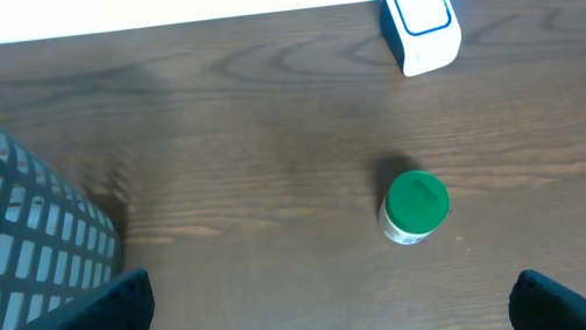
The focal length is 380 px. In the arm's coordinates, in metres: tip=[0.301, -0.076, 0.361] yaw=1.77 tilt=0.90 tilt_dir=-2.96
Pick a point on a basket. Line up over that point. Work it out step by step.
Basket: pixel (37, 245)
Where the gripper would land: (319, 325)
Offset right in the image ≈ -0.219 m
Offset up in the image ≈ 0.049 m
Image right, in the arm's axes = (cos(yaw), sin(yaw)) = (cos(1.77), sin(1.77)) = (-0.198, 0.980)
Image up, in the arm's axes = (-sin(yaw), cos(yaw)) = (-0.980, -0.198)
Move = offset right × image right + offset up × image up = -0.219 × (-0.198, 0.980) + 0.049 × (-0.980, -0.198) = (-0.005, -0.224) m
Goal = tip + move = (0.301, -0.076) + (-0.005, -0.224) = (0.296, -0.300) m
Distance to move = √((-0.005)² + (-0.224)²) = 0.224 m
Lined up before moving (within 0.02 m)? 0.224 ≥ 0.02, so no
